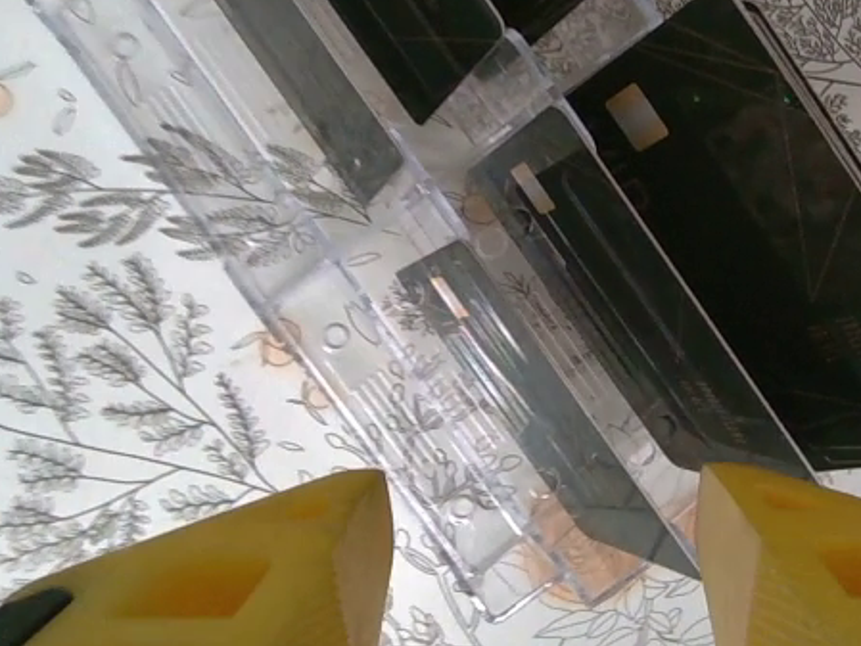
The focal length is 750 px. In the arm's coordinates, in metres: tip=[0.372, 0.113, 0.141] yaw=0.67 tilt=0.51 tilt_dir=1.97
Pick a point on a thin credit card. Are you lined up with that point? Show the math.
Thin credit card: at (802, 265)
Going straight down, the gripper lands at: (478, 361)
Error right in the image ≈ 0.047 m
Error up in the image ≈ 0.029 m
Image right, in the arm's axes = (cos(yaw), sin(yaw)) = (cos(0.67), sin(0.67)) = (0.784, 0.621)
Image up, in the arm's axes = (-sin(yaw), cos(yaw)) = (-0.621, 0.784)
Move = error right × image right + error up × image up = 0.047 × (0.784, 0.621) + 0.029 × (-0.621, 0.784) = (0.019, 0.052) m
Goal = tip + move = (0.372, 0.113) + (0.019, 0.052) = (0.391, 0.165) m
Distance to move = √(0.019² + 0.052²) = 0.055 m
Lined up (within 0.02 m)? 0.055 ≥ 0.02, so no
